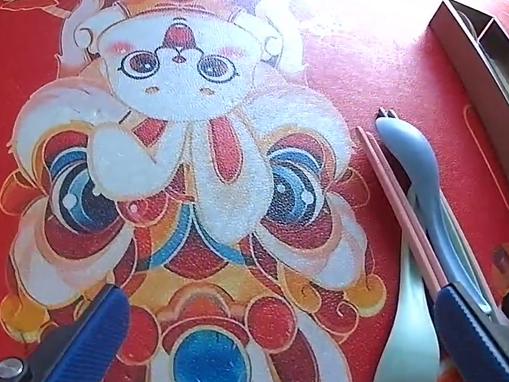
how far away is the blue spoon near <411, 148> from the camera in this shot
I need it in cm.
23.1 centimeters
